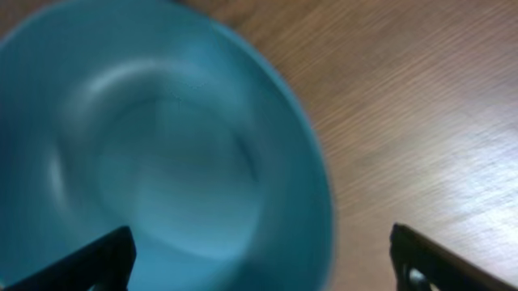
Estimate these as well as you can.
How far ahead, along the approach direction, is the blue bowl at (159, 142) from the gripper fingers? roughly 8.2 cm
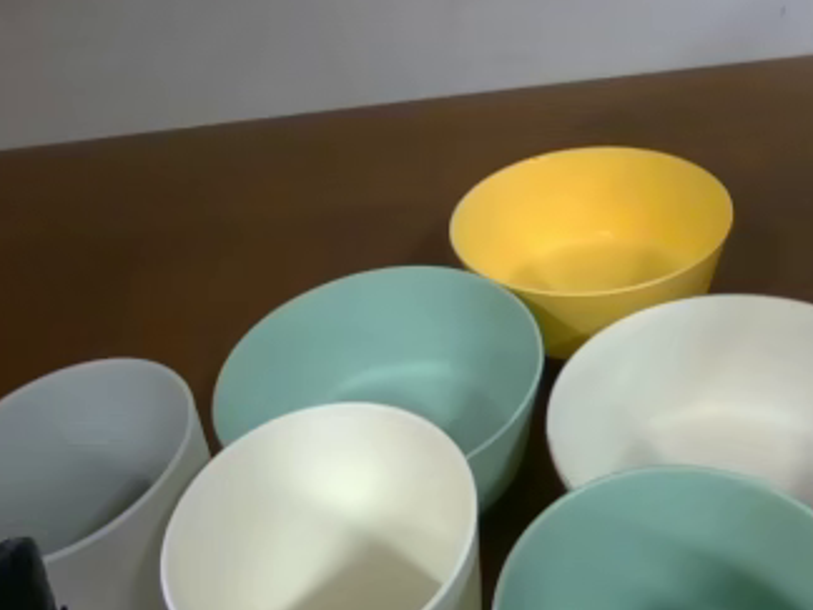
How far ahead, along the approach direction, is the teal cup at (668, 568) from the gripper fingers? roughly 8.0 cm
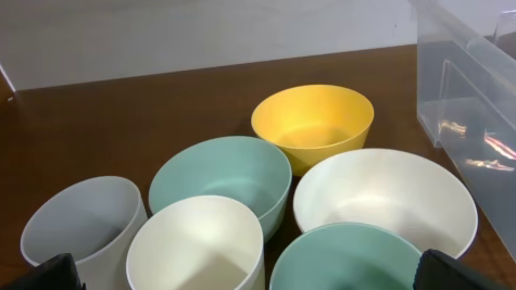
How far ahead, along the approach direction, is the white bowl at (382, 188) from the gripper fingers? roughly 17.9 cm
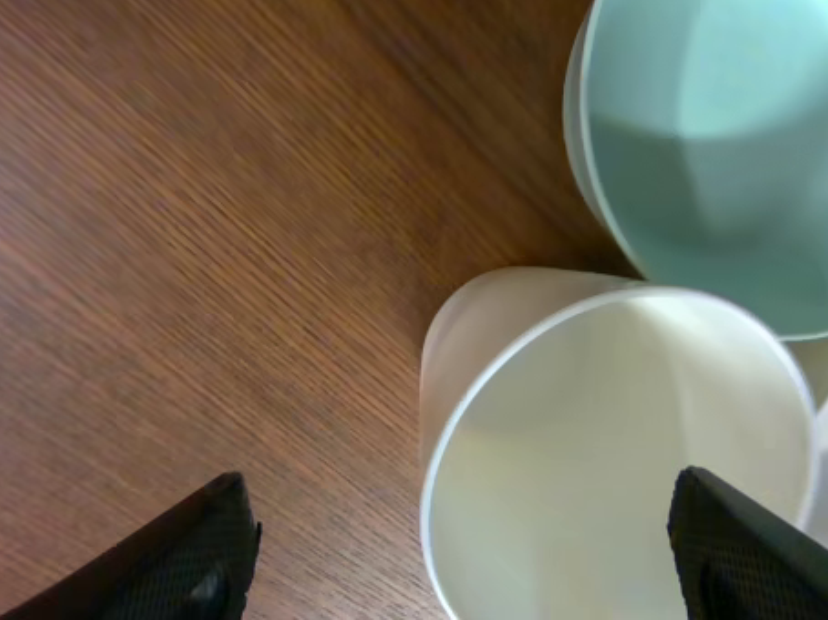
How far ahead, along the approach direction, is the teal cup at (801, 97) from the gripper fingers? roughly 12.1 cm
